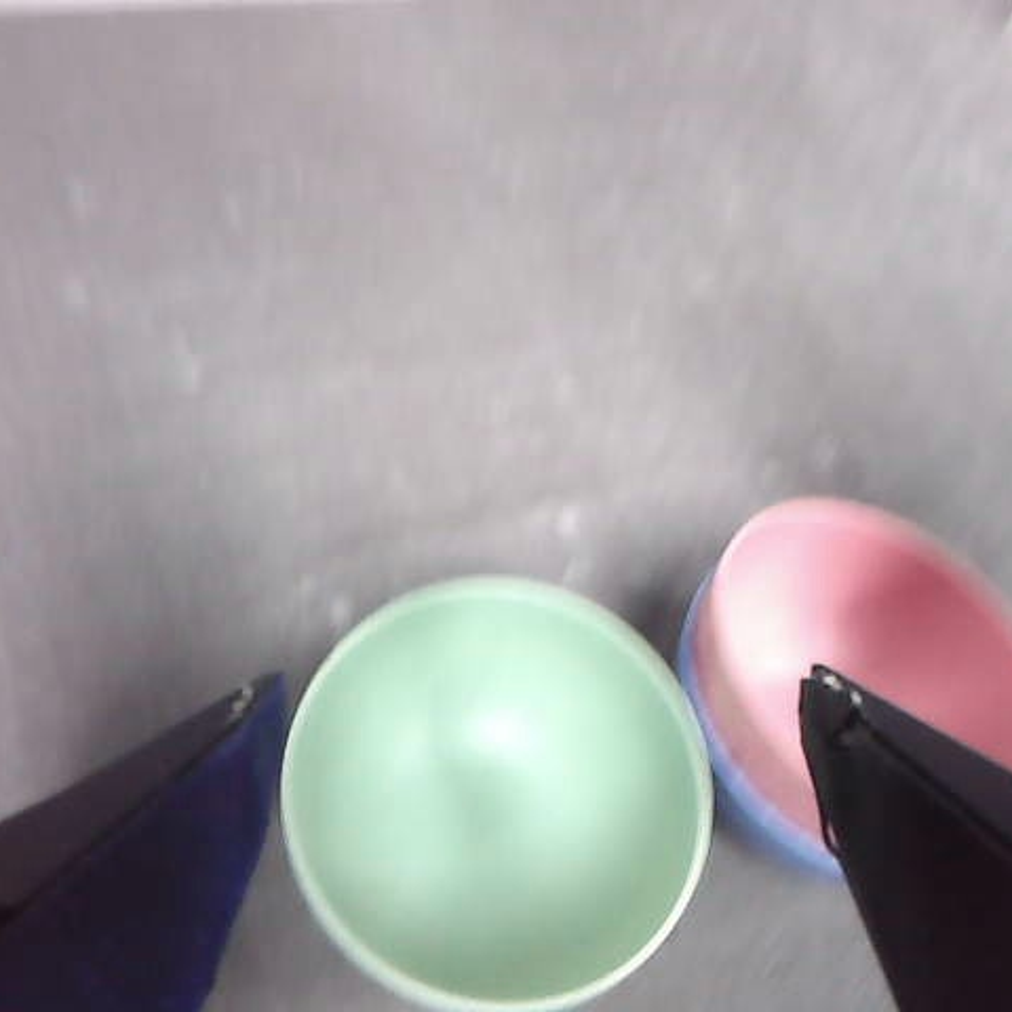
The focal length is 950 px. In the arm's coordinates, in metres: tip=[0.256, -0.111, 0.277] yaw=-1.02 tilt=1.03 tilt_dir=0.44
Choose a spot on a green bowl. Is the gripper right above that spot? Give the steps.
Green bowl: at (498, 791)
Going straight down, the gripper lands: below the picture
Gap right in the picture ≈ 0.031 m
Gap up in the picture ≈ 0.094 m
Picture right, in the arm's axes = (cos(yaw), sin(yaw)) = (cos(-1.02), sin(-1.02)) = (0.523, -0.852)
Picture up, in the arm's axes = (-sin(yaw), cos(yaw)) = (0.852, 0.523)
Move = gap right × picture right + gap up × picture up = 0.031 × (0.523, -0.852) + 0.094 × (0.852, 0.523) = (0.096, 0.023) m
Goal = tip + move = (0.256, -0.111) + (0.096, 0.023) = (0.352, -0.088) m
Distance to move = √(0.096² + 0.023²) = 0.099 m
Lined up (within 0.02 m)? 0.099 ≥ 0.02, so no
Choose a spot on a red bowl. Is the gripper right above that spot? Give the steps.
Red bowl: at (888, 656)
Going straight down, the gripper lands: below the picture
Gap right in the picture ≈ 0.198 m
Gap up in the picture ≈ 0.150 m
Picture right, in the arm's axes = (cos(yaw), sin(yaw)) = (cos(-1.02), sin(-1.02)) = (0.523, -0.852)
Picture up, in the arm's axes = (-sin(yaw), cos(yaw)) = (0.852, 0.523)
Move = gap right × picture right + gap up × picture up = 0.198 × (0.523, -0.852) + 0.150 × (0.852, 0.523) = (0.231, -0.090) m
Goal = tip + move = (0.256, -0.111) + (0.231, -0.090) = (0.487, -0.201) m
Distance to move = √(0.231² + (-0.090)²) = 0.248 m
Lined up (within 0.02 m)? 0.248 ≥ 0.02, so no
